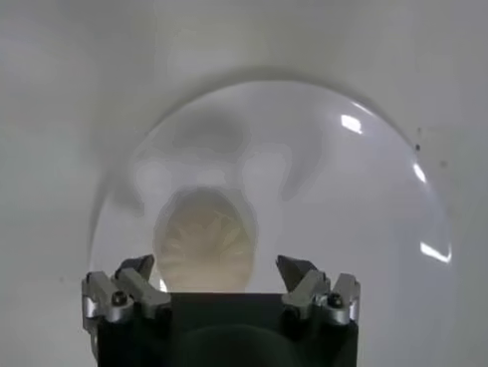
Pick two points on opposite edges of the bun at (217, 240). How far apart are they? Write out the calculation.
Actual span: about 8.5 cm
Endpoints: (155, 240), (252, 240)
Apparent span = 252 - 155 = 97 px
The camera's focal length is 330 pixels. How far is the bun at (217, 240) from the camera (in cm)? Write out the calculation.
Depth = focal length * actual span / apparent span = 330 * 8.5 / 97 = 28.9 cm
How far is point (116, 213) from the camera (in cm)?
26.4
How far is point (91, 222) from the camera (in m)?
0.276
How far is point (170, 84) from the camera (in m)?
0.289
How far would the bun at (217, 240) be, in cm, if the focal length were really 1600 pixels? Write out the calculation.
Depth = focal length * actual span / apparent span = 1600 * 8.5 / 97 = 140.2 cm
